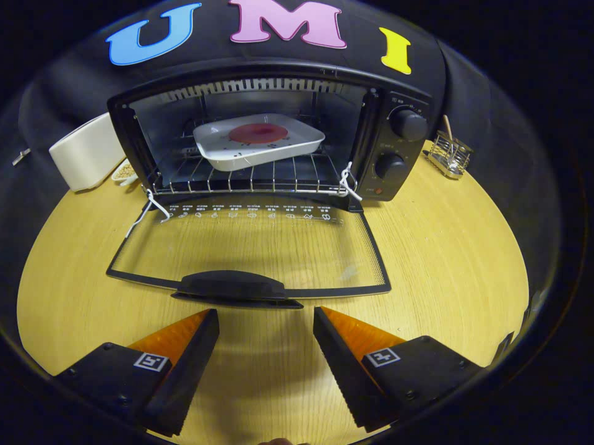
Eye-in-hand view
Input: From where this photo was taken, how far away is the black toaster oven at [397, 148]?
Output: 18.9 centimetres
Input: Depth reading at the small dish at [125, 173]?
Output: 28.2 centimetres
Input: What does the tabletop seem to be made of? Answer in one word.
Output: Wood
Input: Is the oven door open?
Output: Yes, the oven door is open.
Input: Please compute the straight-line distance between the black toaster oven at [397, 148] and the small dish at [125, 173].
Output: 45.4 centimetres
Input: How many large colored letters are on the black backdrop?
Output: There are three large colored letters.
